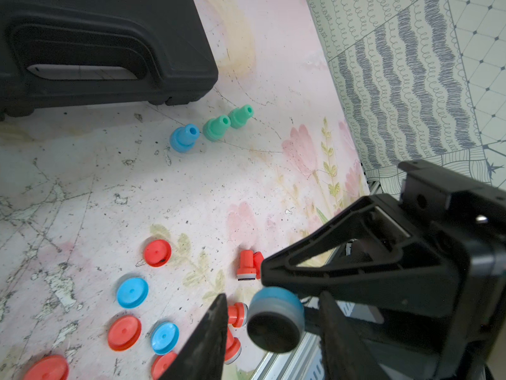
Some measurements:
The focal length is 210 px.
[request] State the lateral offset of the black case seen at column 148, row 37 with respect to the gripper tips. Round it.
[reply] 12 cm left
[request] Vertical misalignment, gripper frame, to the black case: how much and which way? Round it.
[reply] 11 cm up
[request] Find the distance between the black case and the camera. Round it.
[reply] Approx. 20 cm
